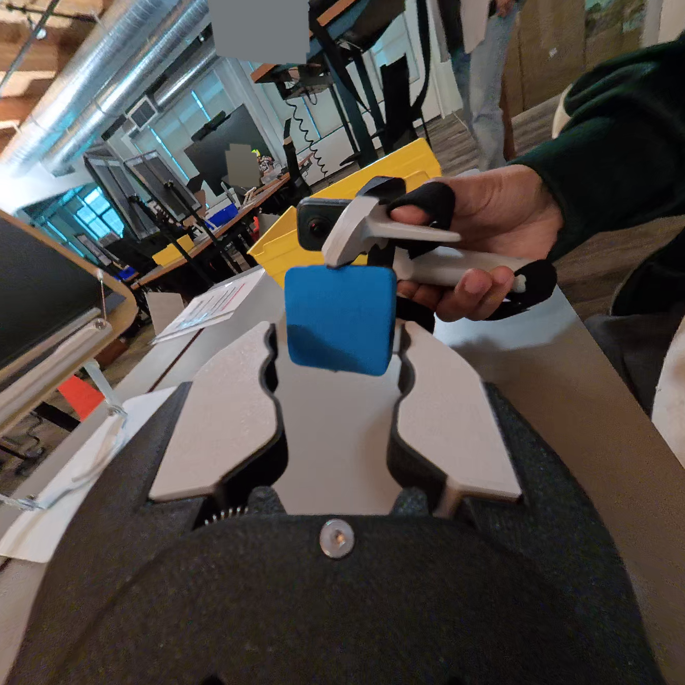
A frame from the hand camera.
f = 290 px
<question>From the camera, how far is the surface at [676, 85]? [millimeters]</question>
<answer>188 mm.</answer>
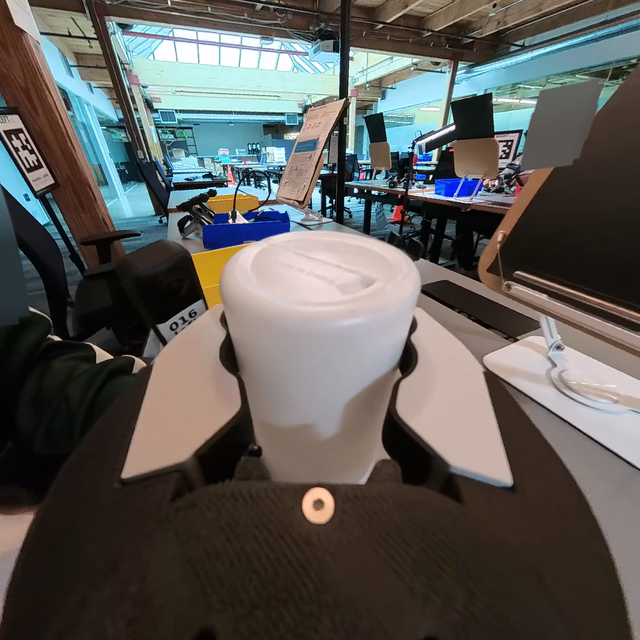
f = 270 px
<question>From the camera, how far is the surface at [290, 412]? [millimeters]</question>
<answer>98 mm.</answer>
